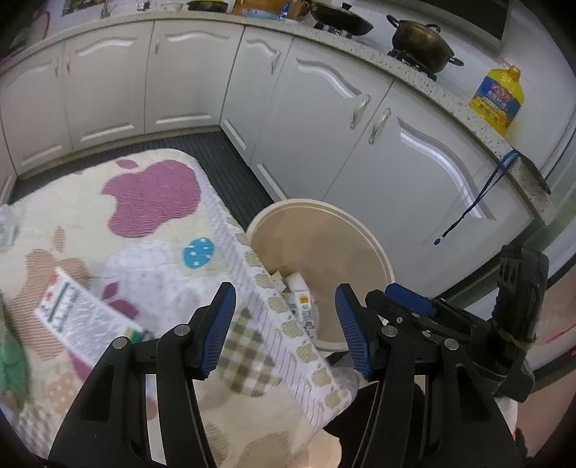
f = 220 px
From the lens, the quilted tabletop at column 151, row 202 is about 8.6 inches away.
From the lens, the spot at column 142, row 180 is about 9.1 inches away.
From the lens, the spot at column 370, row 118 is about 19.1 inches away.
